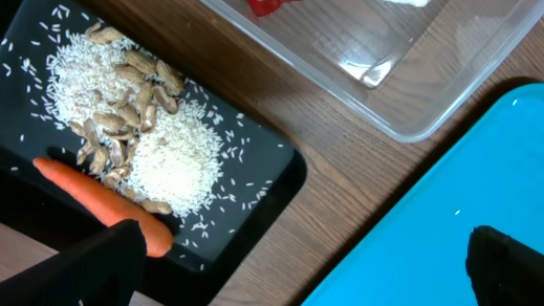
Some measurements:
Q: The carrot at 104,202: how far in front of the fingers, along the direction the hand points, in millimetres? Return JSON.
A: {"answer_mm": 158}
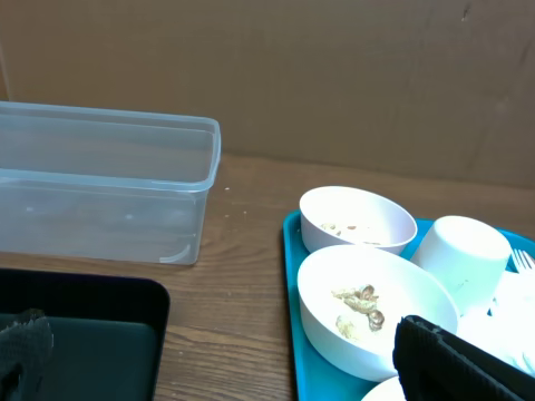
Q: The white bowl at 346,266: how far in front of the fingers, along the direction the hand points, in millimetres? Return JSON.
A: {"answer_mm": 191}
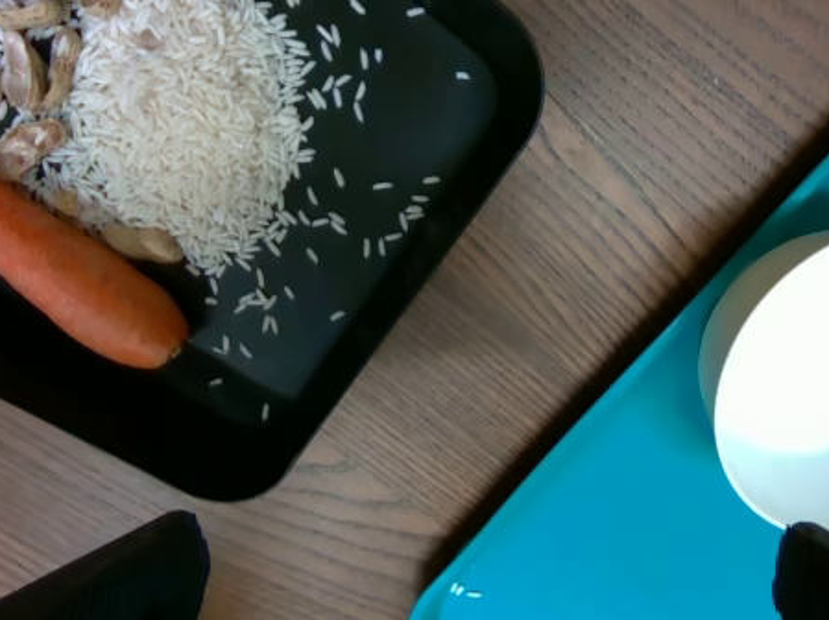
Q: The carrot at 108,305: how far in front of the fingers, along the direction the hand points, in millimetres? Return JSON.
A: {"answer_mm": 111}
